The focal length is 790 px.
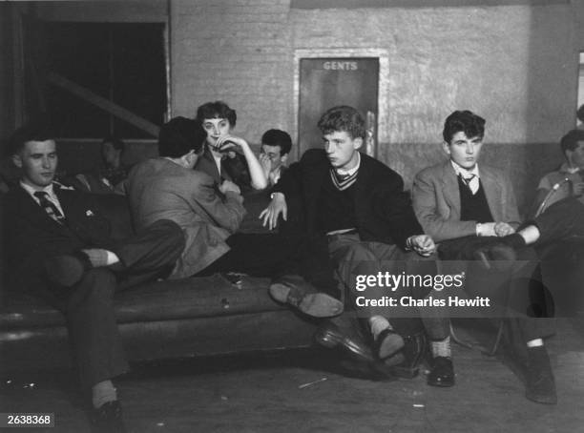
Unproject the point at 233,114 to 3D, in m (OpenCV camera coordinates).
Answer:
(-0.42, -0.73, 5.67)

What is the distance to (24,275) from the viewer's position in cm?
407

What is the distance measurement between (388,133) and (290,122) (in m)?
1.13

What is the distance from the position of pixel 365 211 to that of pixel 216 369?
129 centimetres

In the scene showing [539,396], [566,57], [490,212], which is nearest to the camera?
[539,396]

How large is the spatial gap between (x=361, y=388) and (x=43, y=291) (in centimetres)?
176

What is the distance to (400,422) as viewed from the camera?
150 inches

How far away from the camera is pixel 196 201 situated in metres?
4.48

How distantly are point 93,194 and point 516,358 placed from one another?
9.03 ft

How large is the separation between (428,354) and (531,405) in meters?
0.82

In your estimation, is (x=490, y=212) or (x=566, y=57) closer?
(x=490, y=212)

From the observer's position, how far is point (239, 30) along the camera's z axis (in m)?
8.82

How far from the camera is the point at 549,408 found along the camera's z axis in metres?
4.02

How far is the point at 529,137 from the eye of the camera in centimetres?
891

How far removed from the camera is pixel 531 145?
351 inches

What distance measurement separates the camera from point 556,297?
559cm

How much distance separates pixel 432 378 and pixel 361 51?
5.28m

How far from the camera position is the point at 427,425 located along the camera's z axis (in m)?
3.78

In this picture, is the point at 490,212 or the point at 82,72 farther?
the point at 82,72

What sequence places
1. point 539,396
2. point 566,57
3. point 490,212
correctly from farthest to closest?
point 566,57 > point 490,212 > point 539,396

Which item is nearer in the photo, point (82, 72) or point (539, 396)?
point (539, 396)

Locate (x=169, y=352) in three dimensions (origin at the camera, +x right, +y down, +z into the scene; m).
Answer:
(-0.67, 0.74, 4.29)

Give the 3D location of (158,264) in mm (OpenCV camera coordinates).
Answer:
(-709, 257, 4211)
